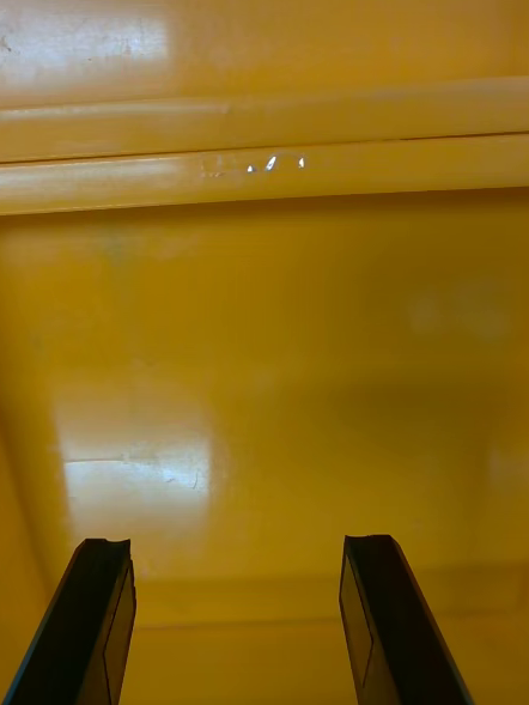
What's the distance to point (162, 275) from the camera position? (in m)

0.22

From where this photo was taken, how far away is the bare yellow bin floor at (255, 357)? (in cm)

23

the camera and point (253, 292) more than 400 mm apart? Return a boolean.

false

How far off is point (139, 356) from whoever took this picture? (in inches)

9

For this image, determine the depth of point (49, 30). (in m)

0.17

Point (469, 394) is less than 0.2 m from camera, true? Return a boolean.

false

